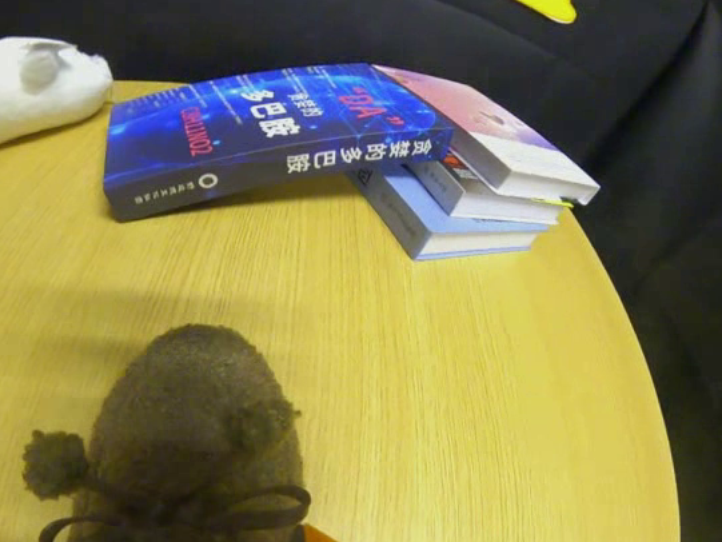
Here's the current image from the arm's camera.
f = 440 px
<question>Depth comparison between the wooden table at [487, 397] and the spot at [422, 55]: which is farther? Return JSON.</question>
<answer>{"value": "spot at [422, 55]"}</answer>
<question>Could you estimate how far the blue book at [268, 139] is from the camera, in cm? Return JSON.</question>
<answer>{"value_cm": 29.7}</answer>
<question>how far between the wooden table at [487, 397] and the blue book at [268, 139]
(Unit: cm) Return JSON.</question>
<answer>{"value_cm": 24.9}</answer>
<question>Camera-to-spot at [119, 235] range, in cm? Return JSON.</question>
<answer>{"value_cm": 27.5}</answer>
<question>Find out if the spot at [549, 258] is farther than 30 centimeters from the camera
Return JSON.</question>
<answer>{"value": true}</answer>
